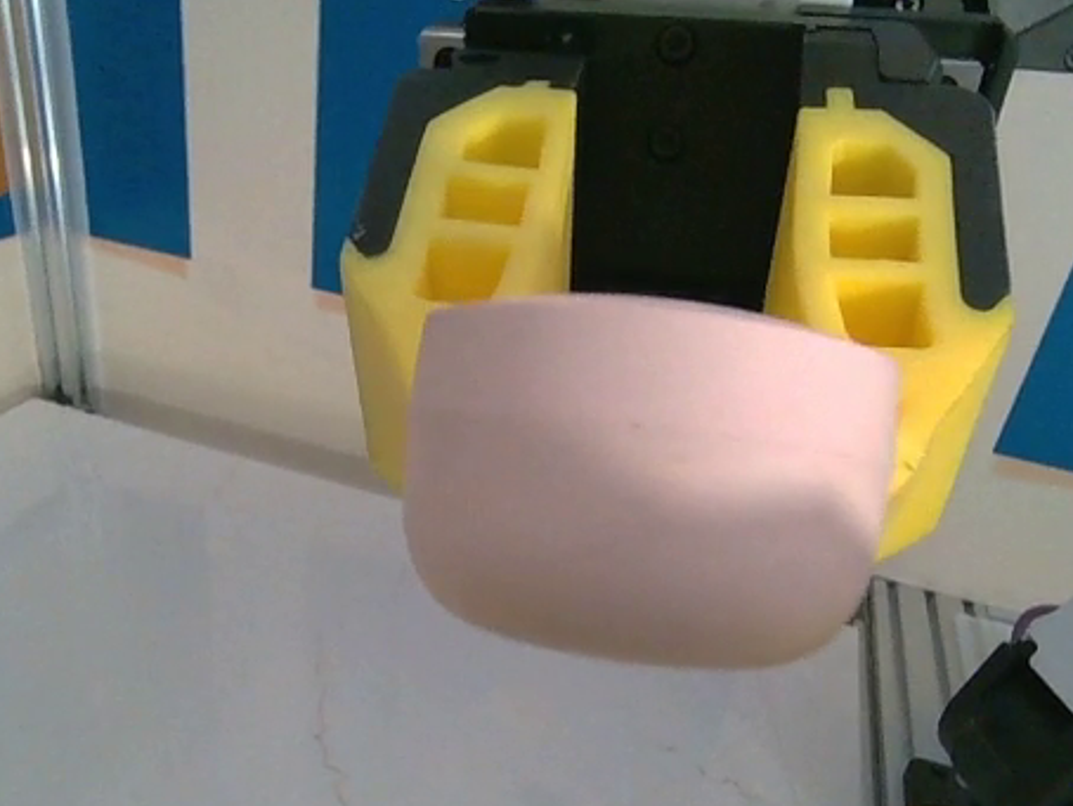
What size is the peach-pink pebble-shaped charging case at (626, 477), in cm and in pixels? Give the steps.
Actual span ≈ 4.6 cm
Edge pixels: (407, 450), (886, 510)
Span in pixels = sqrt((886 - 407)^2 + (510 - 450)^2) = 483 px
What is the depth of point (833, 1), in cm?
15.3
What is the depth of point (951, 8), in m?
0.200
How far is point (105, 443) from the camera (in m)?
0.747
